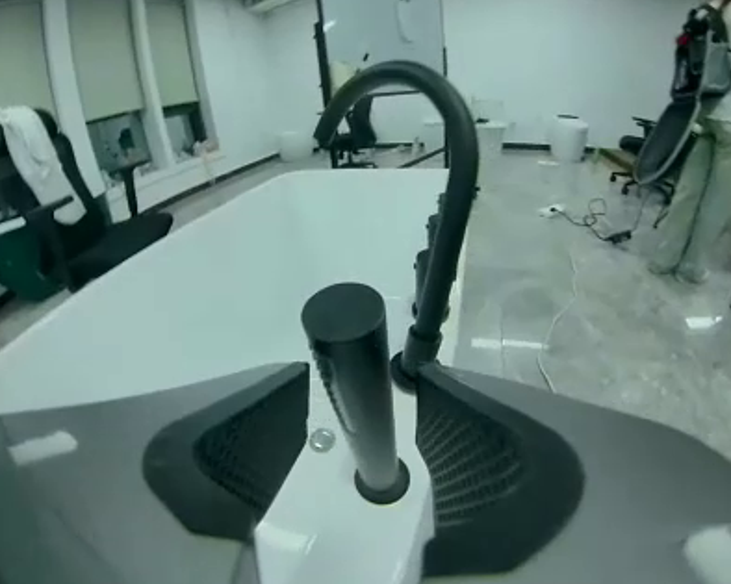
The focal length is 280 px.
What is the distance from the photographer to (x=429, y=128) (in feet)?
9.76

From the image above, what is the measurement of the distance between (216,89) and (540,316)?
4348 millimetres

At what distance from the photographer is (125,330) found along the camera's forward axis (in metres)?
0.54

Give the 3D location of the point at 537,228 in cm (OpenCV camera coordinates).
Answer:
(109.3, -36.2, 159.0)

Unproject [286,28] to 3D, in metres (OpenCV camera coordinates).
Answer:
(-1.238, -3.973, 3.022)

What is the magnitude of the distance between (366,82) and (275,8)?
507.6 cm

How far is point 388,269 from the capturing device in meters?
1.04

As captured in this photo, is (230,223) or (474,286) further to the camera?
(474,286)

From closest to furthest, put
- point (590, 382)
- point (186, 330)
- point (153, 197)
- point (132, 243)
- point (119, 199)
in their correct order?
point (186, 330) < point (590, 382) < point (132, 243) < point (119, 199) < point (153, 197)

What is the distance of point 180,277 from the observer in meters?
0.65

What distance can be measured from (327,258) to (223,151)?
3.46 m

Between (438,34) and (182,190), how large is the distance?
3354mm

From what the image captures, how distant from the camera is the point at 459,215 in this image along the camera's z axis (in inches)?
8.47

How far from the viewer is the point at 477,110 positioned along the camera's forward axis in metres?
3.03

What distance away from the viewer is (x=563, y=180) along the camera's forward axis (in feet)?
7.23

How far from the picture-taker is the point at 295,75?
3.46 metres

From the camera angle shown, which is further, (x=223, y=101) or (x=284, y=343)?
(x=223, y=101)

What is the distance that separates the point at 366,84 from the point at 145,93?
3763mm

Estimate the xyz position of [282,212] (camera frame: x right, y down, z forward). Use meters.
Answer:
(-0.309, -0.290, 0.984)

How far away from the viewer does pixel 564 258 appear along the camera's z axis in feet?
4.37

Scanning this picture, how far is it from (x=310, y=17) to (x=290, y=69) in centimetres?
87.7

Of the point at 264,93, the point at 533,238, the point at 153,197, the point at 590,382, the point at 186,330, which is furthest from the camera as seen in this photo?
the point at 264,93

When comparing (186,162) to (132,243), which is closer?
(132,243)
